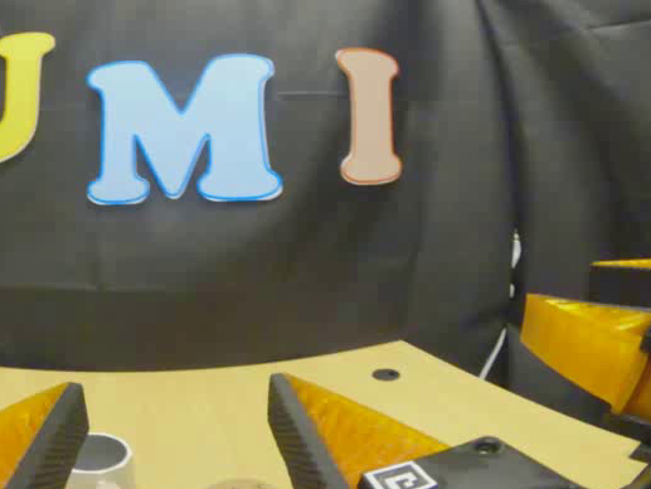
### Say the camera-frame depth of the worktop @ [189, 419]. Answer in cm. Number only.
45.0

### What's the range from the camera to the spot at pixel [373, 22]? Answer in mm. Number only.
700

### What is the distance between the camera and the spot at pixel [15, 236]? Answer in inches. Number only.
19.2

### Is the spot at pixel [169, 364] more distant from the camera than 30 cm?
yes

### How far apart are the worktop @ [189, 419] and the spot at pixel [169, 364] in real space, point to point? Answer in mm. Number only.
202

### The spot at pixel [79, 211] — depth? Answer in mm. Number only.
529

